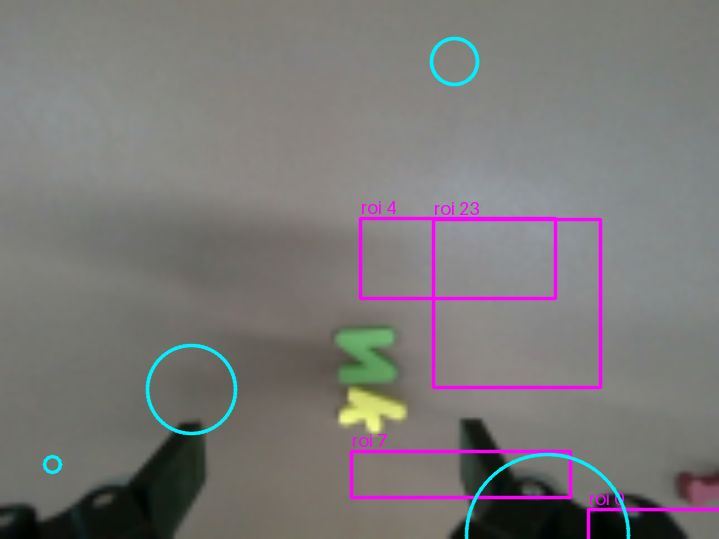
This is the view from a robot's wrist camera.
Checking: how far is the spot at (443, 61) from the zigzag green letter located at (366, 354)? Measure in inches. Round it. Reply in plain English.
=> Looks like 6 inches.
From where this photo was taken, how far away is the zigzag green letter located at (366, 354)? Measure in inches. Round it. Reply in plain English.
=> I'd say 9 inches.
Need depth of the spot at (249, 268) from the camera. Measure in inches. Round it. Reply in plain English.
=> 9 inches from the camera.
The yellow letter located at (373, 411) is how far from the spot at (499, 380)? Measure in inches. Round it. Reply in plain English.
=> approx 3 inches
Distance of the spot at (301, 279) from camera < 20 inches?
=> yes
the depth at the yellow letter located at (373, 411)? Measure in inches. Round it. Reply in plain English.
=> Maybe 10 inches.
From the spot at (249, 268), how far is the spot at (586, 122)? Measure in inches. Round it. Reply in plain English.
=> My estimate is 8 inches.
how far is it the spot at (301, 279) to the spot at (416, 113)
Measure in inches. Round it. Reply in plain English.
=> That's roughly 4 inches.
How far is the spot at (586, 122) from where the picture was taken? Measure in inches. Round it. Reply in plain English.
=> Looks like 9 inches.
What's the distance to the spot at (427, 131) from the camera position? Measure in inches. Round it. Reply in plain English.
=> Somewhere near 9 inches.
